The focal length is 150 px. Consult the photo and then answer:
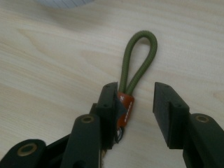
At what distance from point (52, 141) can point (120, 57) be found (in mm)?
129

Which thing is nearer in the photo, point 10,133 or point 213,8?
point 213,8

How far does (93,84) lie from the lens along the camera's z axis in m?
0.178

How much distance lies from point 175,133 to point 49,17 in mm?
187

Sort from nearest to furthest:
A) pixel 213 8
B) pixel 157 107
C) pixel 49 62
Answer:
1. pixel 157 107
2. pixel 213 8
3. pixel 49 62

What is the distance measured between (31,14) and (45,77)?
0.078m

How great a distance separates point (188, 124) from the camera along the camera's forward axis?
70 mm

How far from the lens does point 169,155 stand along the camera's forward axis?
0.531ft

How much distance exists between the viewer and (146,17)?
16.5 cm

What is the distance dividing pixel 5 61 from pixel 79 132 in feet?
0.615

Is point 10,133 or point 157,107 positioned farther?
point 10,133

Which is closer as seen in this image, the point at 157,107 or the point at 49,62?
the point at 157,107

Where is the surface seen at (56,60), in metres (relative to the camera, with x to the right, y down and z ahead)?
(-0.066, -0.029, 0.186)

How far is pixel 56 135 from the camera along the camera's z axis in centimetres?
18.7

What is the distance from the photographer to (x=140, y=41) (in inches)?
6.59

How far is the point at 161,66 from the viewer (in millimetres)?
164

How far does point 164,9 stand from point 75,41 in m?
0.106

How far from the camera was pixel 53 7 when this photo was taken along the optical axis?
0.585 ft

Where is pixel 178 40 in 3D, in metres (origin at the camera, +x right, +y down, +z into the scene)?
(0.072, -0.047, 0.160)

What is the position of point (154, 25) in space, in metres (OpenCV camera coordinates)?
(0.047, -0.064, 0.164)

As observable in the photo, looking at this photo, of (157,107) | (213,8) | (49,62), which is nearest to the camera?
(157,107)

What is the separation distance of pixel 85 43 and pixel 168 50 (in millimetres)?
94

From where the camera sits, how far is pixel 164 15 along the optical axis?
16.2cm
